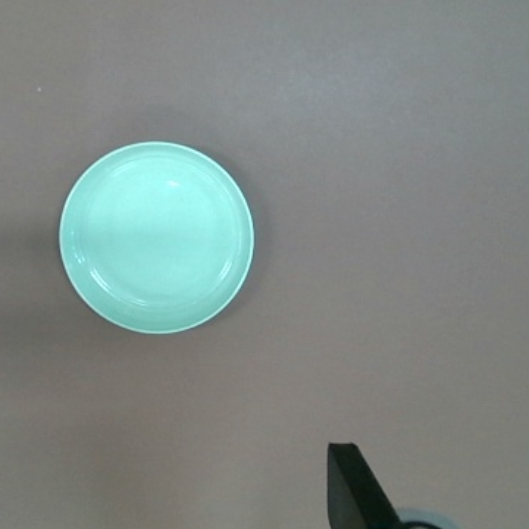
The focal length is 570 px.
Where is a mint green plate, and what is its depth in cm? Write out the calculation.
Location: (156, 222)
Endpoints: (60, 238), (253, 238)
Apparent size = 253 - 60 = 193 px
Real size: about 19.6 cm
Distance from the camera = focal length * real size / apparent size = 570 * 19.6 / 193 = 57.9 cm
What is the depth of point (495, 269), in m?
0.60
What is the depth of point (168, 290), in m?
0.61
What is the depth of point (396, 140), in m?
0.58
